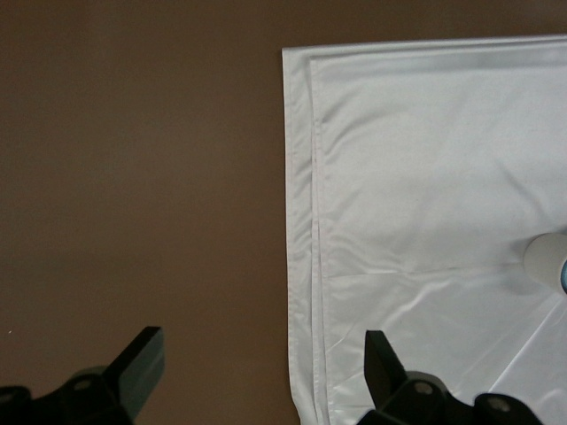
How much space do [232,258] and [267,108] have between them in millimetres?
255

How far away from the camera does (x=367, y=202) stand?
56.0 cm

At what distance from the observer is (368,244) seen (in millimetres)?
570

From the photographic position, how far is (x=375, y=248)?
571 mm

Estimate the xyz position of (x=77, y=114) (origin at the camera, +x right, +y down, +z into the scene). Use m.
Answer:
(-0.344, -0.167, 0.560)

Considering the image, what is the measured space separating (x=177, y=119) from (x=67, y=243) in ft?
0.957

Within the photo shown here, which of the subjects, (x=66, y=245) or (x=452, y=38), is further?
(x=66, y=245)

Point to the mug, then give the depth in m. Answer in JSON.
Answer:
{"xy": [546, 258], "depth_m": 0.514}

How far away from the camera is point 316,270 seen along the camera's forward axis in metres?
0.579

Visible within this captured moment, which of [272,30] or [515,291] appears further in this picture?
[515,291]

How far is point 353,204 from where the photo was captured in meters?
0.562

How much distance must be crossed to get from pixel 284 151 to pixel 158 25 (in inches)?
11.04

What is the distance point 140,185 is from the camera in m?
0.573

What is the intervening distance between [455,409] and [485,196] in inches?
21.01

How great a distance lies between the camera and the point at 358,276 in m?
0.579

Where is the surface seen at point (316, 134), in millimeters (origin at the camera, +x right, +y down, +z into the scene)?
(48, -131, 546)

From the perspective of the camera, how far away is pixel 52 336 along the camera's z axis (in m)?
0.620
